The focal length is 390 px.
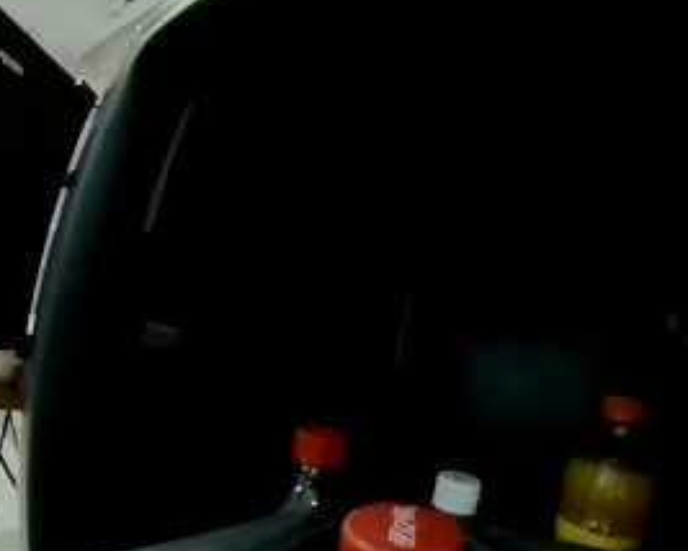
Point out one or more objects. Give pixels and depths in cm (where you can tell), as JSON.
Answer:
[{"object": "yellow drink", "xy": [604, 487]}, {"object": "red-capped bottle", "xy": [320, 451], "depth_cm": 18.2}]

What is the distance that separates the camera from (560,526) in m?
0.185

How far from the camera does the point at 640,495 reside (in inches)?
6.22

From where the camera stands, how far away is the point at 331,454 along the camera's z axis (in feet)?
0.597

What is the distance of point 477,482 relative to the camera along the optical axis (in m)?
0.204

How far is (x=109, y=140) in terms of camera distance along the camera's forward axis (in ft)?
0.627
